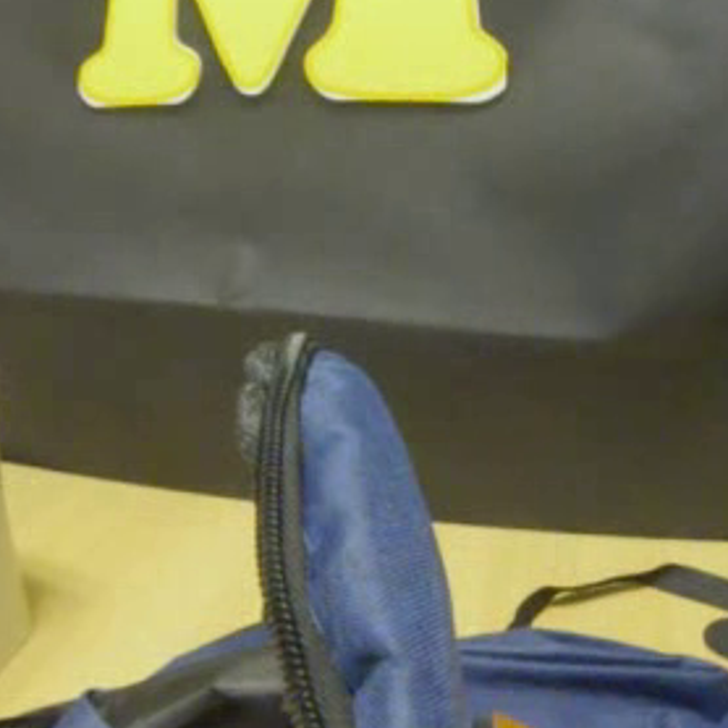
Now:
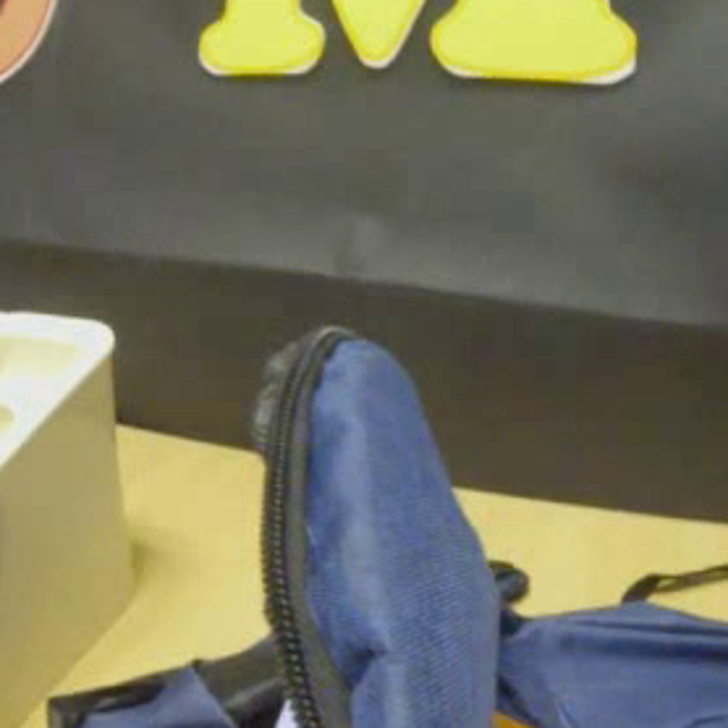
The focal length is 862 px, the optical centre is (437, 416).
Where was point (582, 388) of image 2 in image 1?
[466, 407]
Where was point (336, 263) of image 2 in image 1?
[216, 292]
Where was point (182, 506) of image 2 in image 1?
[75, 542]
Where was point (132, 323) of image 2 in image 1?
[12, 359]
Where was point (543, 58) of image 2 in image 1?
[415, 79]
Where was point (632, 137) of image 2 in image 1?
[507, 154]
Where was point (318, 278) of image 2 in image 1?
[197, 308]
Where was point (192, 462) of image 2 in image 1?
[82, 497]
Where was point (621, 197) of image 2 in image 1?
[495, 215]
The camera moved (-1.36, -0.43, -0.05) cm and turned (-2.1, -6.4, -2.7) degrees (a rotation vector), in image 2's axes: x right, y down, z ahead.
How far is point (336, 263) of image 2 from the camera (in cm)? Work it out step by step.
Match in image 1: (216, 292)
Lens distortion: too large to triangulate
Depth by eye ≈ 62.9 cm
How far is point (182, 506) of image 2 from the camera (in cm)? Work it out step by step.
Match in image 1: (75, 542)
Lens distortion: too large to triangulate
Depth by eye ≈ 63.0 cm
